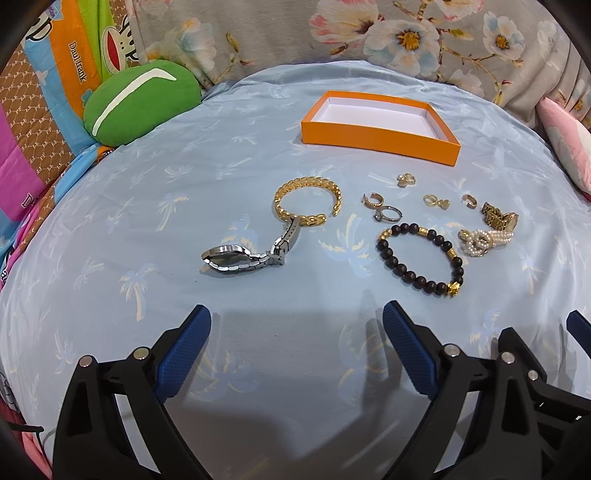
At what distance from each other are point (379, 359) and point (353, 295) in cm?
4.3

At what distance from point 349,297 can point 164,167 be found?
30.5 centimetres

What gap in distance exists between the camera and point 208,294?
0.467 ft

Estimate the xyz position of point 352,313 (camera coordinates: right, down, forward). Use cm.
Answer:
(3.4, 4.3, 12.6)

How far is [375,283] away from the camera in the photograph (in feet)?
0.453

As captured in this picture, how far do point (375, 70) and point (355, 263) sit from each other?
20.34 inches

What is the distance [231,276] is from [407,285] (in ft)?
0.391

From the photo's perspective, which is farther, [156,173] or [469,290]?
[156,173]

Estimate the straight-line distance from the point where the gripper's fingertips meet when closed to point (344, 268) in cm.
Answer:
4.1

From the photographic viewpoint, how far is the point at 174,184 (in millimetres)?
244

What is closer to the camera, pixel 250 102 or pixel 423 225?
pixel 423 225

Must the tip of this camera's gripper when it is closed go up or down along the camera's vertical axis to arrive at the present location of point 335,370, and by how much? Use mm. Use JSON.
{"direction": "down", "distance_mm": 34}

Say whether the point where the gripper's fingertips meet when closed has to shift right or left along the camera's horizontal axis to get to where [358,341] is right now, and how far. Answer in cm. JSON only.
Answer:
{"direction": "right", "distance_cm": 3.6}

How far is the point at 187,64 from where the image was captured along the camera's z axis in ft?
1.590

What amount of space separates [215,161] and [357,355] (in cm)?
26.9

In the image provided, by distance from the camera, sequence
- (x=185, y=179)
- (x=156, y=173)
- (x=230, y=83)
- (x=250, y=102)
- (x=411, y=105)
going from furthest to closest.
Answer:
1. (x=230, y=83)
2. (x=250, y=102)
3. (x=411, y=105)
4. (x=156, y=173)
5. (x=185, y=179)

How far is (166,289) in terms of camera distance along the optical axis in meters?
0.147

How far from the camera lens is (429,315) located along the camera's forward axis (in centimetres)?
11.8

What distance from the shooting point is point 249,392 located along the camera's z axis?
100mm

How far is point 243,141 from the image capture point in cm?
30.4

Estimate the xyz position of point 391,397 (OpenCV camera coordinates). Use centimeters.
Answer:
(5.0, 8.2, 9.0)

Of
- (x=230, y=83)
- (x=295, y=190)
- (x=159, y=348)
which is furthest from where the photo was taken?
(x=230, y=83)

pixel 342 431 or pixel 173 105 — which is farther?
pixel 173 105

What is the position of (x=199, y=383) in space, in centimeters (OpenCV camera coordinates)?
(-5.5, 8.1, 10.2)

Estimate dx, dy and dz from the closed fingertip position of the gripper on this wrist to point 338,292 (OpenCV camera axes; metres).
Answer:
(0.027, -0.002, 0.006)

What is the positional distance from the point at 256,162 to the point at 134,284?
18.6cm

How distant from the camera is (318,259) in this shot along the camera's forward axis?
0.510ft
